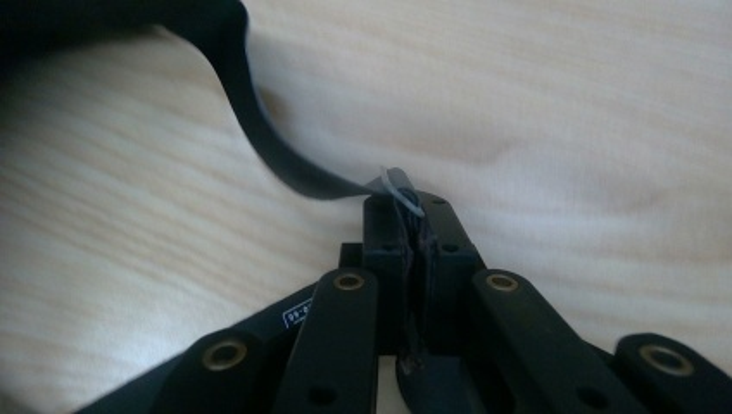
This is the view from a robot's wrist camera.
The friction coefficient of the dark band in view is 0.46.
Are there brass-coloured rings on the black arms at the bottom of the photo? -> Yes, there are.
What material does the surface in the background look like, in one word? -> Wood
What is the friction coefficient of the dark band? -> It is 0.46.
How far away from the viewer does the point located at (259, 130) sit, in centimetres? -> 12.2 cm
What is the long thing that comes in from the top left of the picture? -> It is a dark, flat strap.
